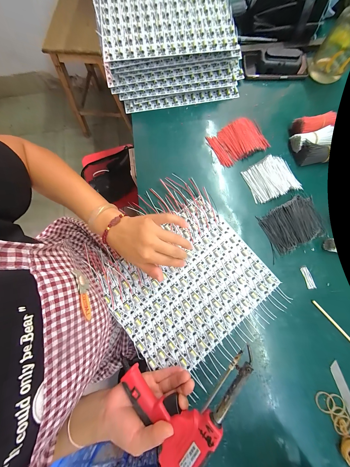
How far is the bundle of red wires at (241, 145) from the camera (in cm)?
39.5
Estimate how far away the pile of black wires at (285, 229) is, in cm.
35.8
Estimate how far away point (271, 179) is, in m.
0.369
